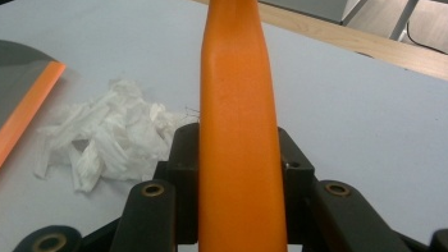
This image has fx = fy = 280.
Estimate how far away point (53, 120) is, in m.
0.284
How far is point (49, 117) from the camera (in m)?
0.288
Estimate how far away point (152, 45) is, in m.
0.376
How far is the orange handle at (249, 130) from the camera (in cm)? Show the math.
Actual size ≈ 2.2 cm
Edge pixels: (200, 130), (277, 130)
Size in pixels = 277 - 200 = 77 px
Depth = focal length · actual size / size in pixels = 280 · 2.2 / 77 = 8.0 cm
